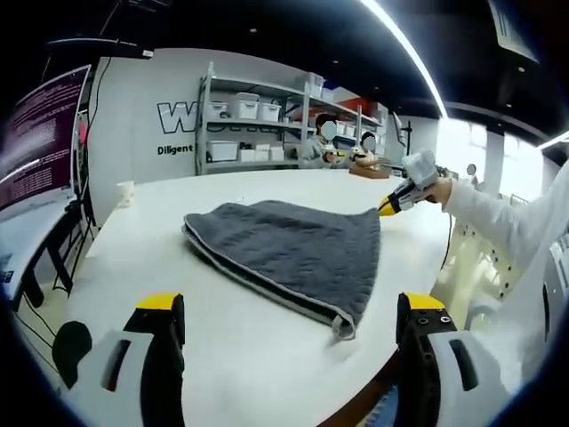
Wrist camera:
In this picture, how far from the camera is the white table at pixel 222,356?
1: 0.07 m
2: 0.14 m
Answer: 2
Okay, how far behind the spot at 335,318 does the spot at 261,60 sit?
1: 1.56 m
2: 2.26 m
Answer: 2
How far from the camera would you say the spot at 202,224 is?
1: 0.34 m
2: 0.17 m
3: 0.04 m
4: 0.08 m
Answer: 1
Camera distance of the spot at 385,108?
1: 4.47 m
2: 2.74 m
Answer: 1
